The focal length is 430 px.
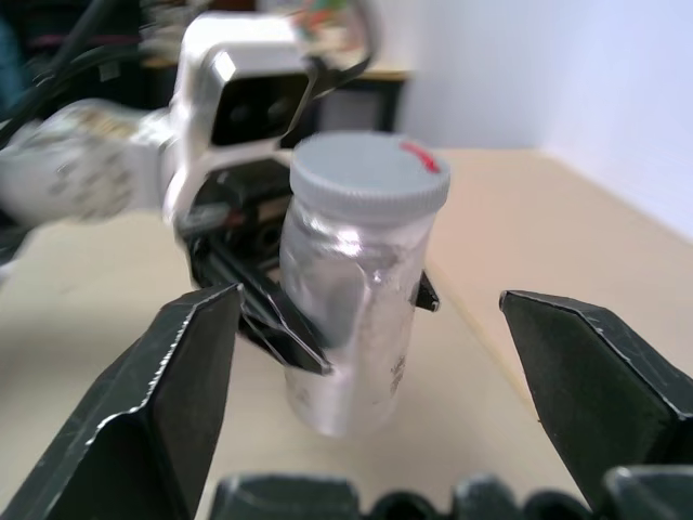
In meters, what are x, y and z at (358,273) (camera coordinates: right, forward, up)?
(0.006, 0.134, -0.005)

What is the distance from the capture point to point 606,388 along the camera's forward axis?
0.068m

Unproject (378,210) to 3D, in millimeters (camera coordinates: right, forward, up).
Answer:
(10, 119, 13)

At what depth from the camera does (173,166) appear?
216mm

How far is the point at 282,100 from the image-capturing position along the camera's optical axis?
173mm

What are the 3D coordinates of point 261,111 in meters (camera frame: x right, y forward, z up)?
(-0.032, 0.172, 0.059)

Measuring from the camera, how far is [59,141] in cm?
22.8

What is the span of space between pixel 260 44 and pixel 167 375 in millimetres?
135

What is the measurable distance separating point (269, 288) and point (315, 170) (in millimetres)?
49

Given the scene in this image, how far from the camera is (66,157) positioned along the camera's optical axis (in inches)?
9.01

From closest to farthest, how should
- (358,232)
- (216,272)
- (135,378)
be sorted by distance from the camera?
(135,378)
(358,232)
(216,272)

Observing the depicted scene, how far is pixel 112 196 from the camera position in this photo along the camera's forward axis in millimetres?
245

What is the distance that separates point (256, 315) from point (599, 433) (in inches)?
4.34

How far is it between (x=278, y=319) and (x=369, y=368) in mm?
41

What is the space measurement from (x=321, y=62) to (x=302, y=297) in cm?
10.6

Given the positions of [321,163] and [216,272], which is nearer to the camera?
[321,163]

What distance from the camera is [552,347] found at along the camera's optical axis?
8.2 centimetres

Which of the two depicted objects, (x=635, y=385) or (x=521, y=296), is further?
(x=521, y=296)

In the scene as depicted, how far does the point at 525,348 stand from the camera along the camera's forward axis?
9.3 cm

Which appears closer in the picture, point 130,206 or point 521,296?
point 521,296

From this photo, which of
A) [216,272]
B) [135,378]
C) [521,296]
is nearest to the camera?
[135,378]

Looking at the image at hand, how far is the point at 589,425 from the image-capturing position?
7.2 cm

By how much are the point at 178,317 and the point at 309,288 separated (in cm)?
7.0
